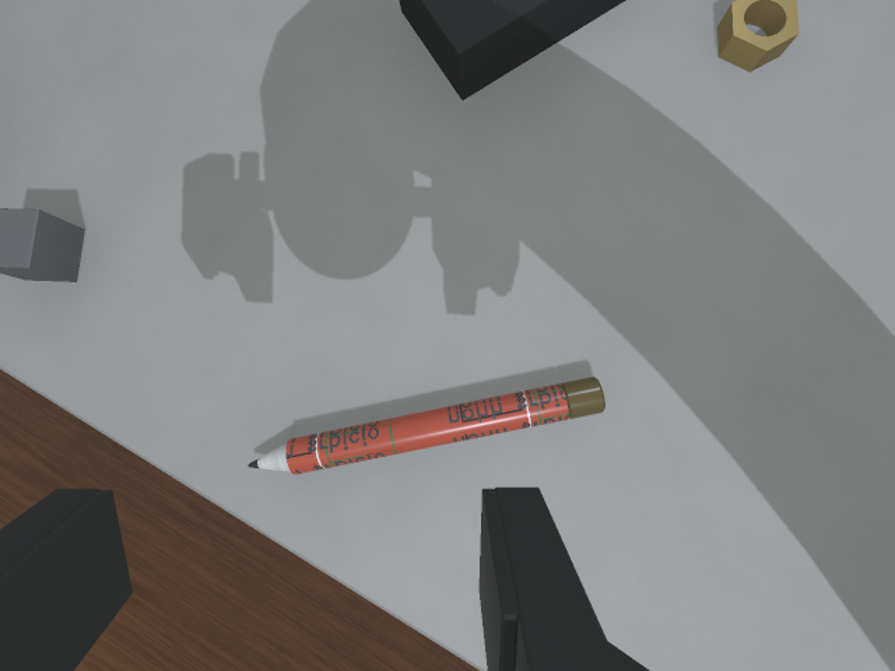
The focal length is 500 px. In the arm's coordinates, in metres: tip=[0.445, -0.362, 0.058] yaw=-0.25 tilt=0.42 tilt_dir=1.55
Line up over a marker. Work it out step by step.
Marker: at (437, 427)
Going straight down, the gripper lands at: (398, 469)
Gap right in the image ≈ 0.017 m
Gap up in the image ≈ 0.019 m
Image right, in the arm's axes = (cos(yaw), sin(yaw)) = (cos(-0.25), sin(-0.25)) = (0.969, -0.247)
Image up, in the arm's axes = (-sin(yaw), cos(yaw)) = (0.247, 0.969)
Move = gap right × image right + gap up × image up = 0.017 × (0.969, -0.247) + 0.019 × (0.247, 0.969) = (0.021, 0.014) m
Target = tip + move = (0.445, -0.362) + (0.021, 0.014) = (0.466, -0.348) m
Length of the move = √(0.021² + 0.014²) = 0.025 m
Lined up before moving (within 0.02 m)? 0.025 ≥ 0.02, so no
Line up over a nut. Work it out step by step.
Nut: at (753, 46)
Going straight down, the gripper lands at: (398, 469)
Gap right in the image ≈ 0.146 m
Gap up in the image ≈ 0.172 m
Image right, in the arm's axes = (cos(yaw), sin(yaw)) = (cos(-0.25), sin(-0.25)) = (0.969, -0.247)
Image up, in the arm's axes = (-sin(yaw), cos(yaw)) = (0.247, 0.969)
Move = gap right × image right + gap up × image up = 0.146 × (0.969, -0.247) + 0.172 × (0.247, 0.969) = (0.184, 0.131) m
Target = tip + move = (0.445, -0.362) + (0.184, 0.131) = (0.629, -0.231) m
Length of the move = √(0.184² + 0.131²) = 0.226 m
Lined up before moving (within 0.02 m)? 0.226 ≥ 0.02, so no
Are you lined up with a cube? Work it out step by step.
Cube: at (39, 246)
Going straight down, the gripper lands at: (398, 469)
Gap right in the image ≈ -0.148 m
Gap up in the image ≈ 0.091 m
Image right, in the arm's axes = (cos(yaw), sin(yaw)) = (cos(-0.25), sin(-0.25)) = (0.969, -0.247)
Image up, in the arm's axes = (-sin(yaw), cos(yaw)) = (0.247, 0.969)
Move = gap right × image right + gap up × image up = -0.148 × (0.969, -0.247) + 0.091 × (0.247, 0.969) = (-0.121, 0.125) m
Target = tip + move = (0.445, -0.362) + (-0.121, 0.125) = (0.324, -0.237) m
Length of the move = √((-0.121)² + 0.125²) = 0.174 m
Lined up (within 0.02 m)? 0.174 ≥ 0.02, so no
